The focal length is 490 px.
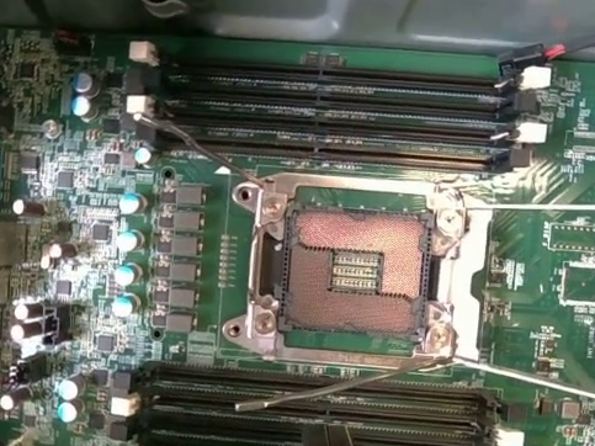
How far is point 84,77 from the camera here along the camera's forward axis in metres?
0.195

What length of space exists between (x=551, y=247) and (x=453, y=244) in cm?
4.1

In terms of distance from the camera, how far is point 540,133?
7.20 inches

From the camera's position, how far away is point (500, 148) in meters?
0.197

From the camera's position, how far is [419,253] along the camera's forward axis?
19.8 cm

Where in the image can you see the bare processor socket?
[349, 265]

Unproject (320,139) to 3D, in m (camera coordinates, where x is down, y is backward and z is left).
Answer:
(-0.034, -0.200, -0.009)

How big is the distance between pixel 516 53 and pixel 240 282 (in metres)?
0.141

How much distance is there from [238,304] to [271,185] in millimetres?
51

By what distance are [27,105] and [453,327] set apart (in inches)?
7.82

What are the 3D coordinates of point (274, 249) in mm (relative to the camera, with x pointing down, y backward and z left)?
(11, -199, 10)

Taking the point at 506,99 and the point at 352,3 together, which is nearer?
the point at 352,3

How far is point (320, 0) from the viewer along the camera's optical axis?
175mm

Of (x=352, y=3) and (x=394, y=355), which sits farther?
(x=394, y=355)

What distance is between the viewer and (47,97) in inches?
8.01

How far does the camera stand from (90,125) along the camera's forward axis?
20.3cm

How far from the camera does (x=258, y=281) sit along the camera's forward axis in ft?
0.648
